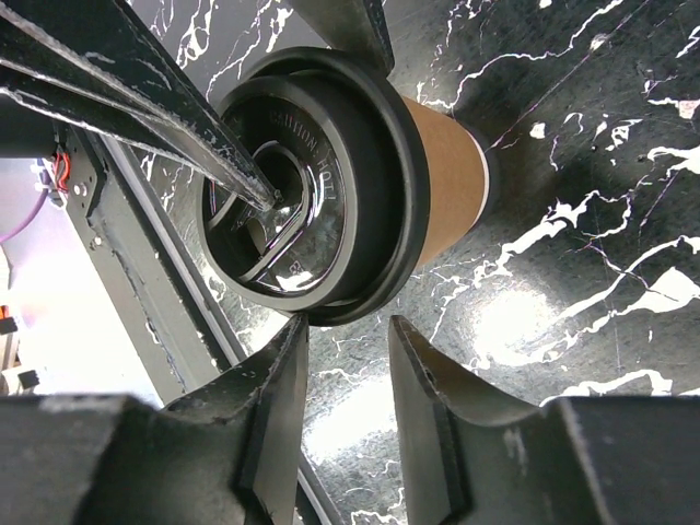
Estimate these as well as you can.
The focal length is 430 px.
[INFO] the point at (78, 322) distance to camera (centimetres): 54.1
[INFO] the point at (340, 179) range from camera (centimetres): 11.2
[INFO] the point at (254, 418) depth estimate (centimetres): 6.5
